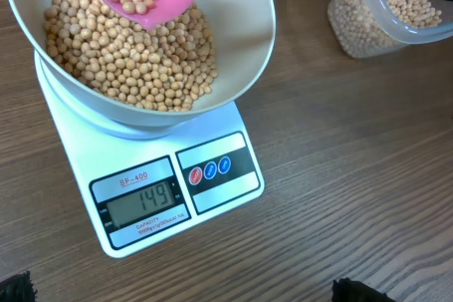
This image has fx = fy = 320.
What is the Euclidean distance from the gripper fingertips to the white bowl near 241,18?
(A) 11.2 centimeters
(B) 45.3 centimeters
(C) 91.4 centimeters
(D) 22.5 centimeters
(D)
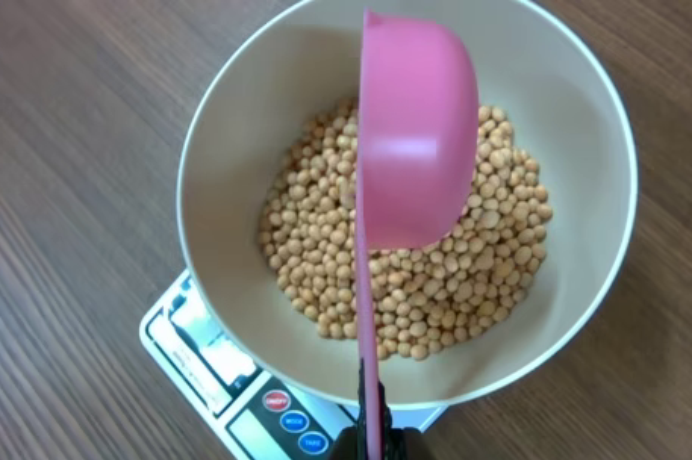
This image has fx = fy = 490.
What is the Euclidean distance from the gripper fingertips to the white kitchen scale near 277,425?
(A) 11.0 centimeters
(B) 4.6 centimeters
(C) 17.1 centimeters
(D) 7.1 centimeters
(C)
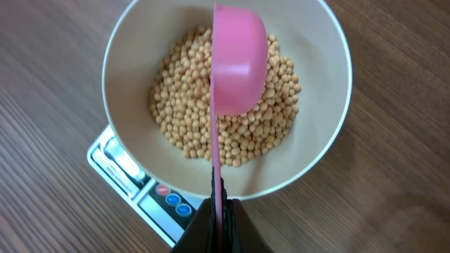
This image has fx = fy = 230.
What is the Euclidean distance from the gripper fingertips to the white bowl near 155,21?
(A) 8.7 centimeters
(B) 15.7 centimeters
(B)
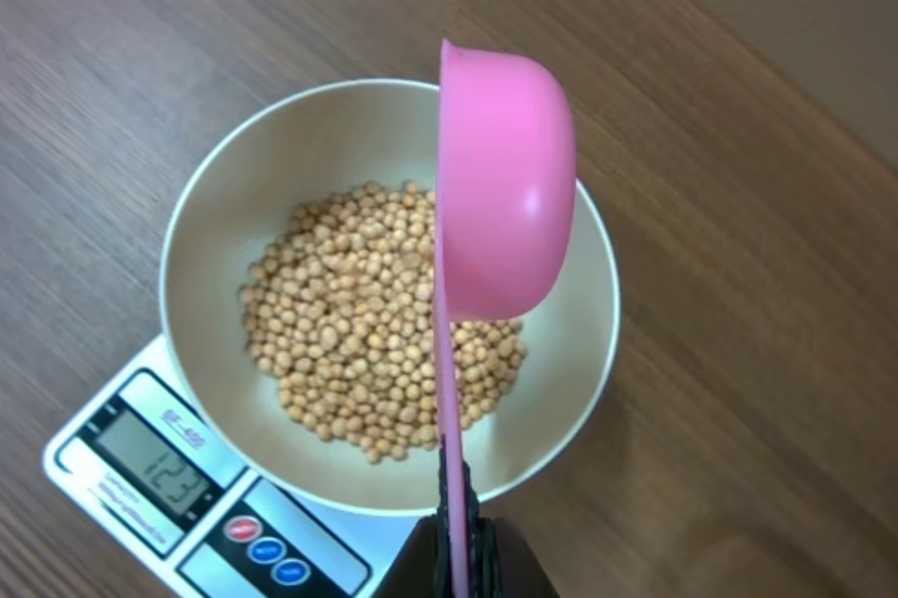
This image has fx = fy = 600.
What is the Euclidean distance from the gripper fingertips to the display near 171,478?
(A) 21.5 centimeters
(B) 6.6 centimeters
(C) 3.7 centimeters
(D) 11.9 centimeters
(A)
